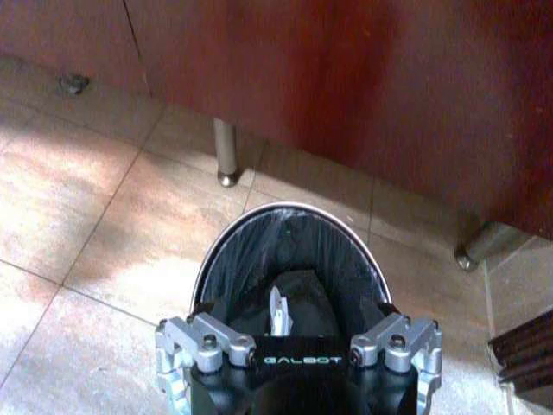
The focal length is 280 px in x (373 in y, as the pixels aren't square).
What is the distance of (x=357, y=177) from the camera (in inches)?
30.62

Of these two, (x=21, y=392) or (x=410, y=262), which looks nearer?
(x=21, y=392)

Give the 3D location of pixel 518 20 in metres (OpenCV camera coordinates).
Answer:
(0.268, -0.164, 0.315)

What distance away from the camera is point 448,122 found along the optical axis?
0.42 meters

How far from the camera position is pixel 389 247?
0.70 m

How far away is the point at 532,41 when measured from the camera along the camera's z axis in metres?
0.32

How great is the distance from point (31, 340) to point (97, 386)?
15.2 centimetres

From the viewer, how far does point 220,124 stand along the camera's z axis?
0.62 m

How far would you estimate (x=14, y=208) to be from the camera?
65.1 centimetres

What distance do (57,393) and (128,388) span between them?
12.2 centimetres

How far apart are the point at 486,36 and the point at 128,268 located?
69.2 centimetres

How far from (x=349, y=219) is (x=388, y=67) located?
1.220 ft

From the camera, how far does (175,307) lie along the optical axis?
0.60 meters

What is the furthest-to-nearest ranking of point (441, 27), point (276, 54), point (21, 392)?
1. point (21, 392)
2. point (276, 54)
3. point (441, 27)

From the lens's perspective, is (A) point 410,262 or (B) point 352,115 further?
(A) point 410,262

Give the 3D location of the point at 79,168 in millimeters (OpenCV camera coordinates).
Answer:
(-509, -89, 715)

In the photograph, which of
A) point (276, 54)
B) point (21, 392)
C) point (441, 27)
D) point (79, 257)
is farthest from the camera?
point (79, 257)

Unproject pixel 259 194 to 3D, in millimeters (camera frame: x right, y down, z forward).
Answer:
(-50, -38, 729)

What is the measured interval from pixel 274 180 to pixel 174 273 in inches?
11.88

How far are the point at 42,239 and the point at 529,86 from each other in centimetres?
90.4

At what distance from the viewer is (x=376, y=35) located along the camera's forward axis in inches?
14.42

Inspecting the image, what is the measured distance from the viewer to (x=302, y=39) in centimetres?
39.9

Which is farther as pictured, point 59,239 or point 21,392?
point 59,239
